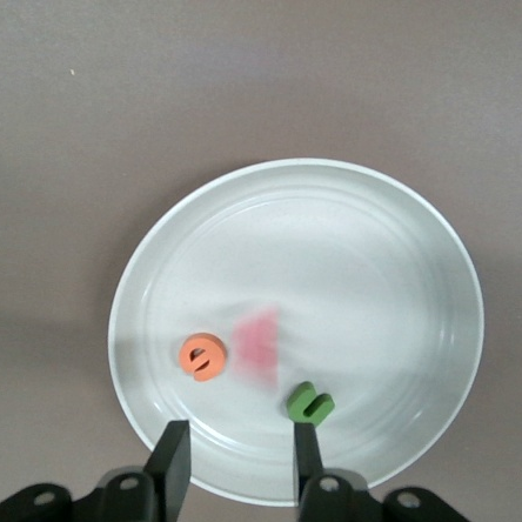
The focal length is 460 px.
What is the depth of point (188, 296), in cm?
24.5
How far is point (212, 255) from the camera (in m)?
0.239
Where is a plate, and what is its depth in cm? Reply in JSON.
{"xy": [321, 259], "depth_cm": 24.6}
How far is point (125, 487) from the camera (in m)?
0.115
